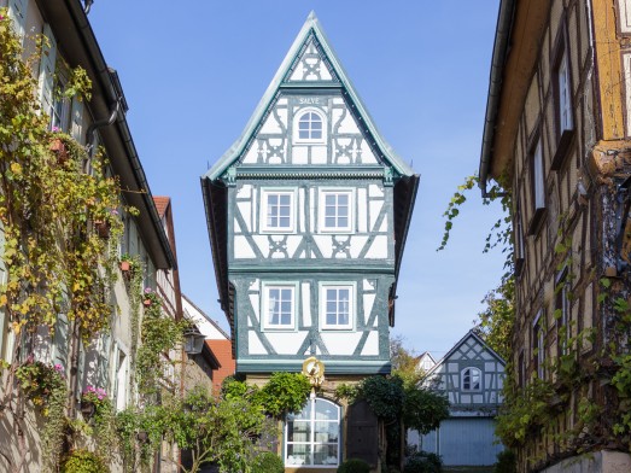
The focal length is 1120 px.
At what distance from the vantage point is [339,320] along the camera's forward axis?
1065 inches

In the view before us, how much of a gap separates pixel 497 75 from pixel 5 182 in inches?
248

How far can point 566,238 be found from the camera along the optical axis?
1018cm

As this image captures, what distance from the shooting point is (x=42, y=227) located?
1107cm

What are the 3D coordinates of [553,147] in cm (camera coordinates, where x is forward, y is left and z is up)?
(1132, -240, 90)

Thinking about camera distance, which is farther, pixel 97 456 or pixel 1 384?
pixel 97 456

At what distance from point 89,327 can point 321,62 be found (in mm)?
15917

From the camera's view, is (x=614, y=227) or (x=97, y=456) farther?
(x=97, y=456)

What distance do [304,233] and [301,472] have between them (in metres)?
5.73

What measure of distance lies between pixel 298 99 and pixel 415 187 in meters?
3.67

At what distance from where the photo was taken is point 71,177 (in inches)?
467

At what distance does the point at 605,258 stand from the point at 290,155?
63.8 feet

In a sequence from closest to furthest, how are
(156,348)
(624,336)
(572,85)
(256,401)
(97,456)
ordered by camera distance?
(624,336) < (572,85) < (97,456) < (156,348) < (256,401)

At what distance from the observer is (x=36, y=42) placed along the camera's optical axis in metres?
10.6

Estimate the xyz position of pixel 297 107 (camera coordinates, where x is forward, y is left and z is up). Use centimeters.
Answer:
(2795, 45, 320)

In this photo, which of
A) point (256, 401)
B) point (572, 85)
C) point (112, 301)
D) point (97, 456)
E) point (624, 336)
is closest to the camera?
point (624, 336)

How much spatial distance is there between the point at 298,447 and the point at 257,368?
2118 mm

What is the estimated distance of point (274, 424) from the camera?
85.9 feet

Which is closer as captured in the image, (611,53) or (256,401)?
(611,53)

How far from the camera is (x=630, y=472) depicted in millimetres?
8207

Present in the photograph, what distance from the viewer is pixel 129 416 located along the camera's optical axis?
16746 mm

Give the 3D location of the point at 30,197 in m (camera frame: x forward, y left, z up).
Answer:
(10.63, 2.70, 0.37)

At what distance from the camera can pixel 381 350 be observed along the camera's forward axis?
2683 cm
